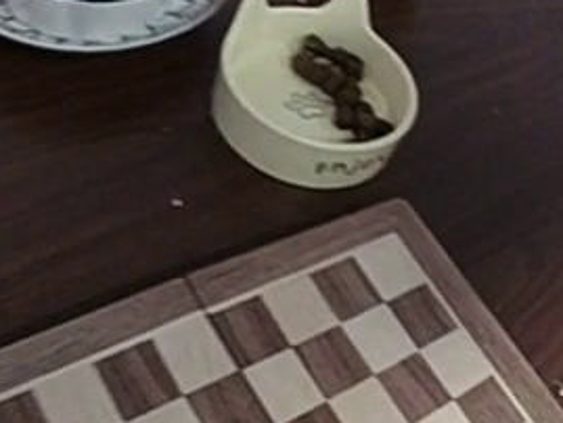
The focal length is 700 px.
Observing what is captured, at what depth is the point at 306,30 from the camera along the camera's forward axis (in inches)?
18.63

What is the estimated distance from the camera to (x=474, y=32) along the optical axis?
22.85 inches

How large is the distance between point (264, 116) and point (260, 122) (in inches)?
1.64

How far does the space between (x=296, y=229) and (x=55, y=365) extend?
0.164 metres

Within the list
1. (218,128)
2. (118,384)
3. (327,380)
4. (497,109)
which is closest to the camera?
(118,384)

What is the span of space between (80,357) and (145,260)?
0.258ft

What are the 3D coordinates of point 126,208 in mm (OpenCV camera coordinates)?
(-85, -2, 381)

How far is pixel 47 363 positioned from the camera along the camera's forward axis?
0.292 m

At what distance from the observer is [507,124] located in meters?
0.516

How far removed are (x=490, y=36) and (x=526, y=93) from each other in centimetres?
7.1

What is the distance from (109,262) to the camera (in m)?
0.359

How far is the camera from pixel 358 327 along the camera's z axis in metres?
0.345

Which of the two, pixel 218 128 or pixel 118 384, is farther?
pixel 218 128

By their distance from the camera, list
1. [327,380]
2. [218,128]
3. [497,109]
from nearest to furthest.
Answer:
[327,380], [218,128], [497,109]

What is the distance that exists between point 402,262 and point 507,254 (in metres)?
0.097

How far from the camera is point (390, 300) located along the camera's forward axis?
0.360 meters

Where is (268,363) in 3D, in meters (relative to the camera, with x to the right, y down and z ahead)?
(-0.006, 0.070, 0.321)

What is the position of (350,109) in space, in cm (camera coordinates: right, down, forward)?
(4.4, -6.5, 44.7)

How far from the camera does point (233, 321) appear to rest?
1.079 feet

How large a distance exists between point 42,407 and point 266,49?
0.282m

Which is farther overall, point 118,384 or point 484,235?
point 484,235

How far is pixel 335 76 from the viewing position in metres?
0.452
